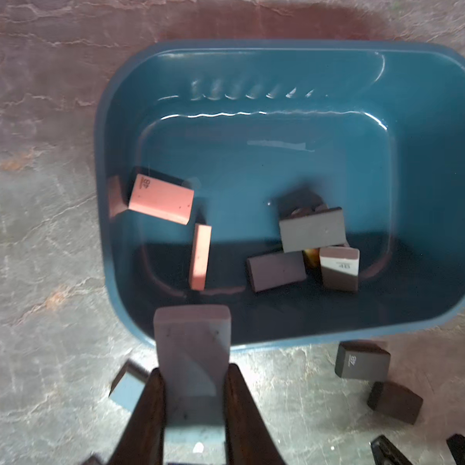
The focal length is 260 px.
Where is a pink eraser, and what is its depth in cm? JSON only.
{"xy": [159, 199], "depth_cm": 19.0}
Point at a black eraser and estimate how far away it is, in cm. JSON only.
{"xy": [363, 360], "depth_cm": 22.9}
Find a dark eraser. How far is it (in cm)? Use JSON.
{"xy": [275, 270], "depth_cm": 20.9}
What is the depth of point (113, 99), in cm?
13.7
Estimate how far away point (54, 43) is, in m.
0.19
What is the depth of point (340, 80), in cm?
17.8
